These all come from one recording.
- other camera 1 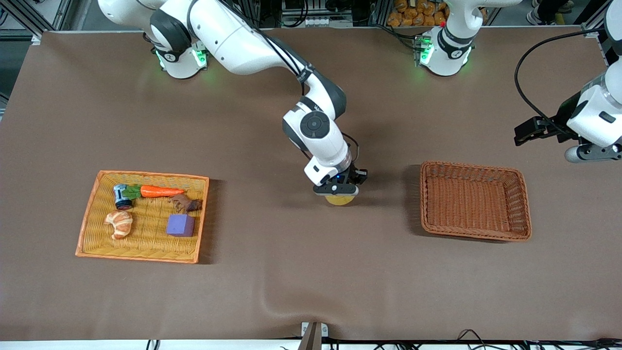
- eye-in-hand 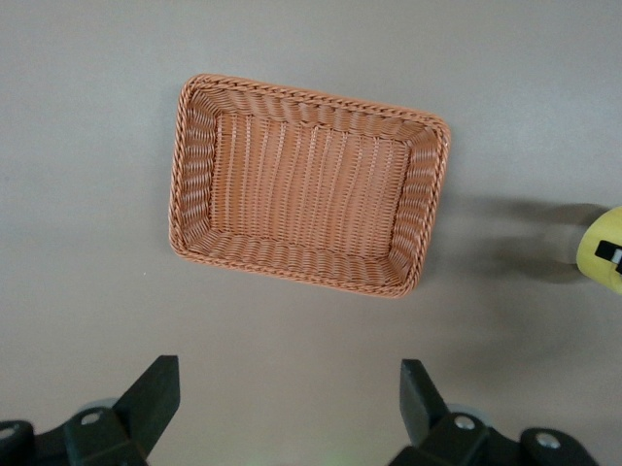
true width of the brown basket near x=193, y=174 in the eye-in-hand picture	24.4cm
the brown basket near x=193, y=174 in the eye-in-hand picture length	34.5cm
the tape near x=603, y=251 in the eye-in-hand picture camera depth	47.5cm
